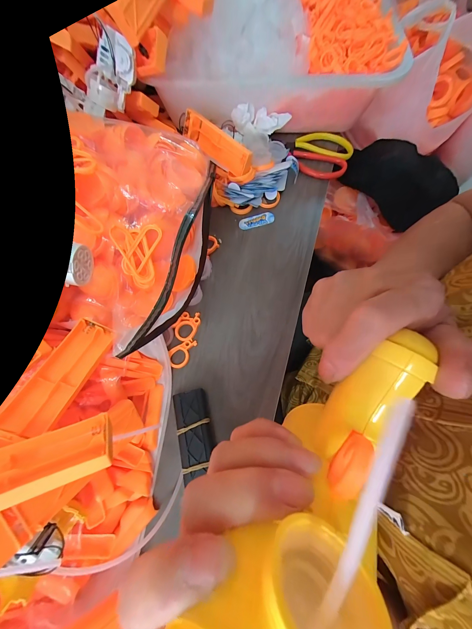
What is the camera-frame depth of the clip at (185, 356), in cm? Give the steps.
Edge pixels: (182, 342), (182, 367)
Real size parallel to the image plane ≈ 2.9 cm
Size in the image = 367 - 342 = 25 px
Focal length ≈ 230 px
Depth = focal length * real size / size in the image = 230 * 2.9 / 25 = 26.7 cm
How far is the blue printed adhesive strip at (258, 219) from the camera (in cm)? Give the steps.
Edge pixels: (238, 226), (274, 216)
Real size parallel to the image plane ≈ 5.2 cm
Size in the image = sqrt((274 - 238)^2 + (226 - 216)^2) = 37 px
Depth = focal length * real size / size in the image = 230 * 5.2 / 37 = 32.3 cm
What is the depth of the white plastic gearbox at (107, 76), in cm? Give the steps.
Edge pixels: (124, 37), (97, 116)
Real size parallel to the image plane ≈ 9.3 cm
Size in the image = sqrt((124 - 97)^2 + (116 - 37)^2) = 83 px
Depth = focal length * real size / size in the image = 230 * 9.3 / 83 = 25.8 cm
